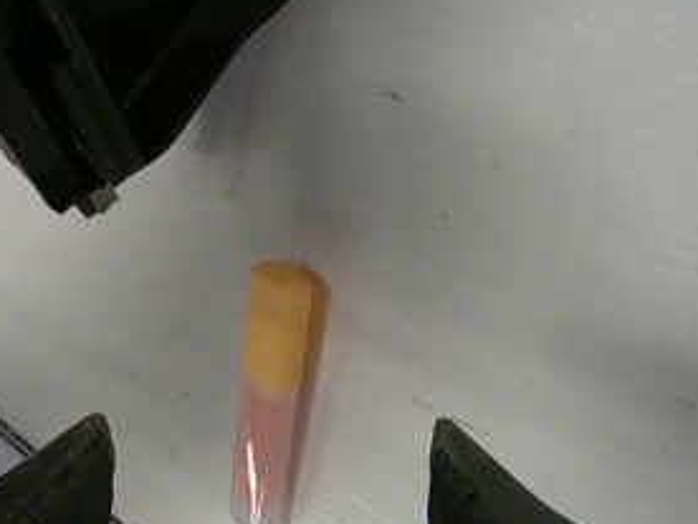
Query: Compute the depth of the point at (459, 72) in camera coordinates. Use centimeters. Roughly is fine. Don't use digits.
Result: twenty-seven centimetres
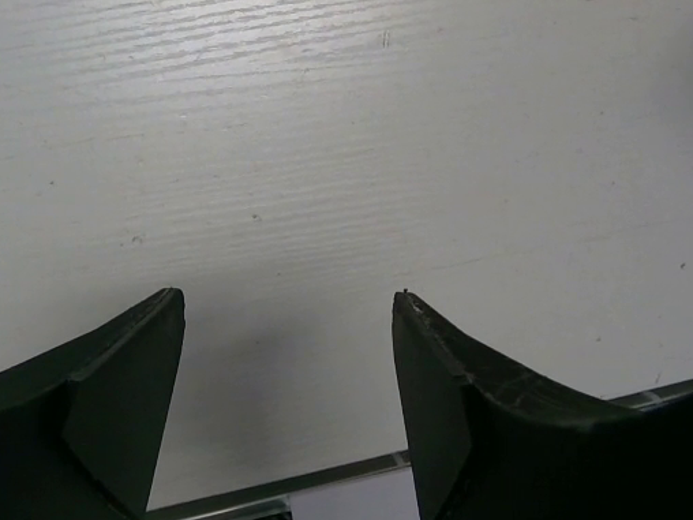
Query: Compute the depth of the point at (528, 49) in camera coordinates. Use centimeters. Roughly is fine. Don't use digits.
Result: twenty-five centimetres
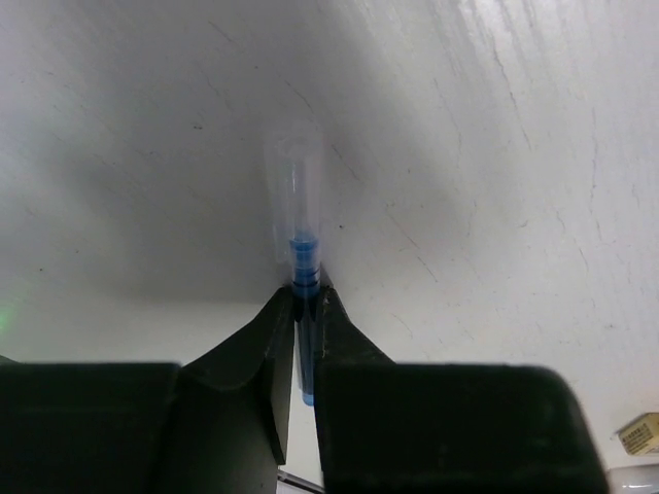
Query: Compute the depth of the point at (441, 126) in camera coordinates. Use centimeters. Roughly is fine. Don't use digits.
Result: ten centimetres
